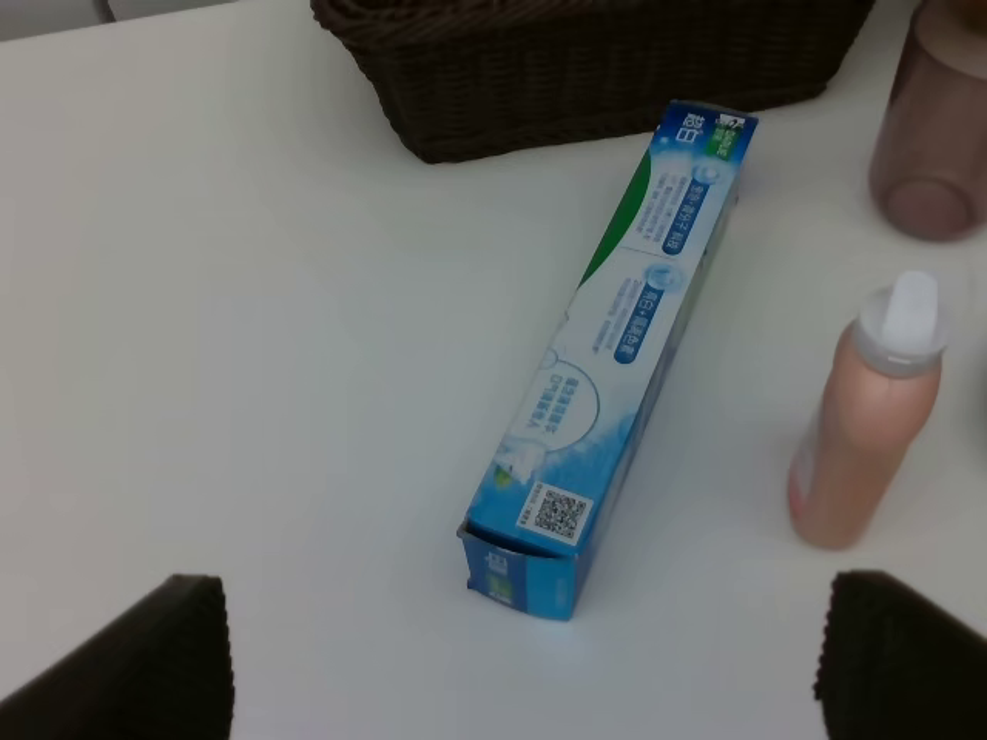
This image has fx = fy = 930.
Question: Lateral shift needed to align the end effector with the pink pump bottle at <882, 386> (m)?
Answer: 0.115m to the right

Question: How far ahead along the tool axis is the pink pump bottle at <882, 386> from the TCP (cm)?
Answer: 16.4cm

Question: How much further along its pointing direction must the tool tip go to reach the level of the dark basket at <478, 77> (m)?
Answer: 0.366m

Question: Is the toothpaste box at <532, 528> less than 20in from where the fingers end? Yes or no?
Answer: yes

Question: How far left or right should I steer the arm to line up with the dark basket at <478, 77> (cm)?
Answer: 1.3cm to the left

